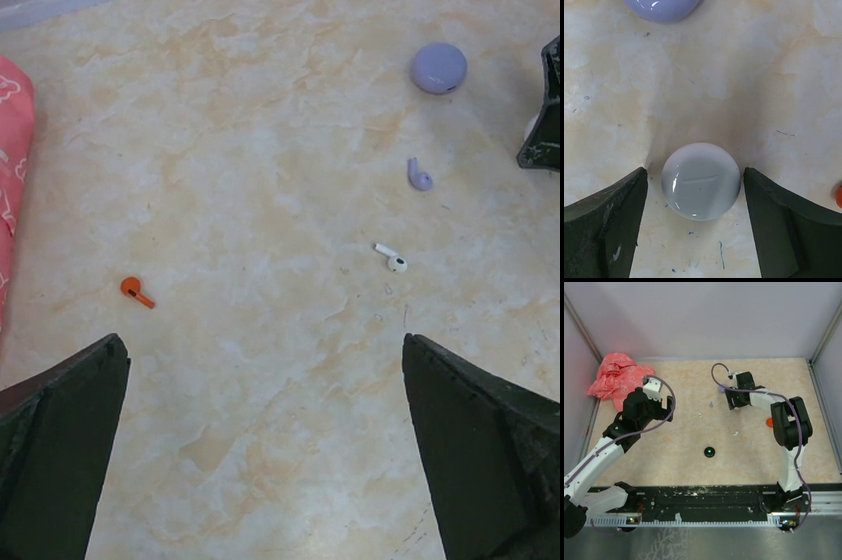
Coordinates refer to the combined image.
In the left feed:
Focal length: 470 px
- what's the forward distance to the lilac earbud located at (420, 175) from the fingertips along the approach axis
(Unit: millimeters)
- Estimated 251 mm.
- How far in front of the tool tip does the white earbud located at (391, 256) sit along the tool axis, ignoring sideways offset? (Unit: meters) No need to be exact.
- That'd be 0.19 m.
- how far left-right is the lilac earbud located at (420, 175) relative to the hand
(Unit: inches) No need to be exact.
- It's 5 in to the right.
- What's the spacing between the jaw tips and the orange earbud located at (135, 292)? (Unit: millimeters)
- I estimate 251 mm.
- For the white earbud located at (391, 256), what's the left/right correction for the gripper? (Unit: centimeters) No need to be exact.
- Just about 10 cm to the right.
